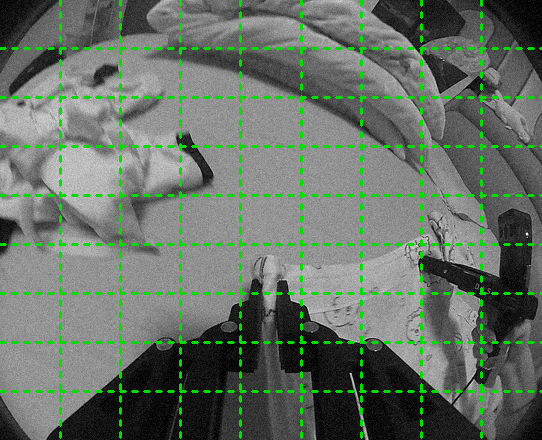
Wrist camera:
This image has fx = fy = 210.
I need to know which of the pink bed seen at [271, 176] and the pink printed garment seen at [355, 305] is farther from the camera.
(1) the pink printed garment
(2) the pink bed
2
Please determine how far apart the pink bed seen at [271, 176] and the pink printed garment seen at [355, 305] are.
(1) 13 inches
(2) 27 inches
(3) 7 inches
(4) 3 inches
3
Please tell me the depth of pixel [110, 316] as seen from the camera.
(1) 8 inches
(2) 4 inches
2
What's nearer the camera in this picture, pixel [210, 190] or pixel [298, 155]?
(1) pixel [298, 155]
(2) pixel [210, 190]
2
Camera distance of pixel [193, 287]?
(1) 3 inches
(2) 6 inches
2
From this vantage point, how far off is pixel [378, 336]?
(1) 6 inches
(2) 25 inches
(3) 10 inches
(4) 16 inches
1
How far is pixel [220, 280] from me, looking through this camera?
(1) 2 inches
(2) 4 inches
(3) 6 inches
3
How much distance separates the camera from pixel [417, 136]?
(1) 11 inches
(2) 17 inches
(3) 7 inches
2
